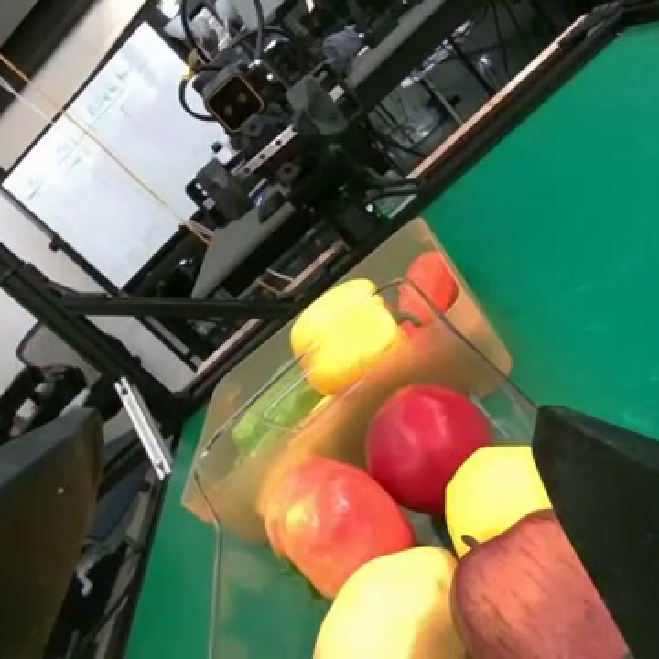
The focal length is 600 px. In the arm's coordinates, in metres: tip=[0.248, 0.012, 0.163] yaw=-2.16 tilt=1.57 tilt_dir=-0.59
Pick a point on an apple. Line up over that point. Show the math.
Apple: at (431, 427)
Where the gripper would land: below the picture
Offset right in the picture ≈ -0.016 m
Offset up in the picture ≈ 0.176 m
Picture right, in the arm's axes = (cos(yaw), sin(yaw)) = (cos(-2.16), sin(-2.16)) = (-0.556, -0.831)
Picture up, in the arm's axes = (-sin(yaw), cos(yaw)) = (0.831, -0.556)
Move = offset right × picture right + offset up × picture up = -0.016 × (-0.556, -0.831) + 0.176 × (0.831, -0.556) = (0.155, -0.085) m
Target = tip + move = (0.248, 0.012) + (0.155, -0.085) = (0.403, -0.073) m
Distance to move = √(0.155² + (-0.085)²) = 0.177 m
Lined up to begin with (within 0.02 m)? 0.177 ≥ 0.02, so no
